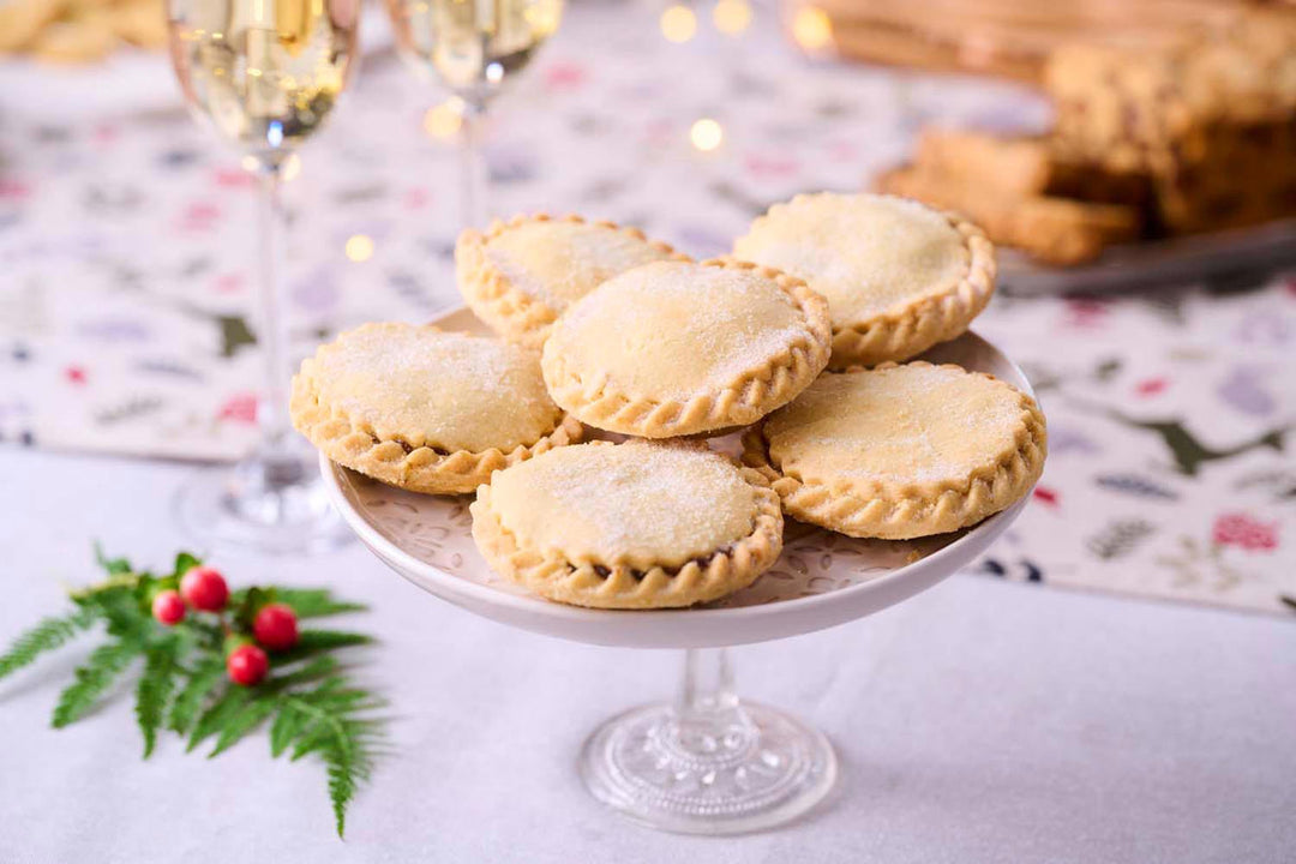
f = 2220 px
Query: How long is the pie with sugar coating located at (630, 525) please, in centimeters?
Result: Best guess, 8.3 cm.
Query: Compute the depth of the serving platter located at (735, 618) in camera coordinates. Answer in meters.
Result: The camera is 0.593 m from the serving platter located at (735, 618).
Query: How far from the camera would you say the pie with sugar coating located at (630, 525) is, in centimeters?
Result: 60.2 cm, roughly.
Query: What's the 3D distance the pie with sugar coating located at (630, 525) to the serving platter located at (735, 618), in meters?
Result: roughly 0.039 m
